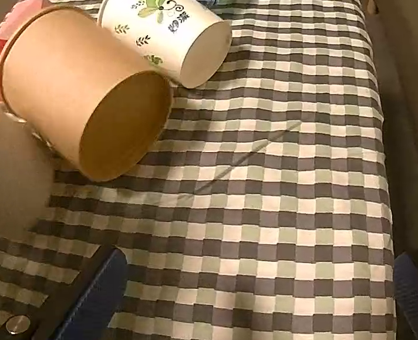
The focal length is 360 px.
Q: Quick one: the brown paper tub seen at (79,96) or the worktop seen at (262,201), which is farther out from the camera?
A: The worktop is deeper.
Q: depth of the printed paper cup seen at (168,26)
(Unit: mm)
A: Around 216 millimeters.
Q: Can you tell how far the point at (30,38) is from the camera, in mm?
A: 185 millimeters.
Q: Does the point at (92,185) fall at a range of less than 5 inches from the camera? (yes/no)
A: No
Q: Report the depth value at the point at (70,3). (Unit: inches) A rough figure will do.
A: Depth: 14 inches.
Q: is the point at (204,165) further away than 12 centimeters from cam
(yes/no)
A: Yes
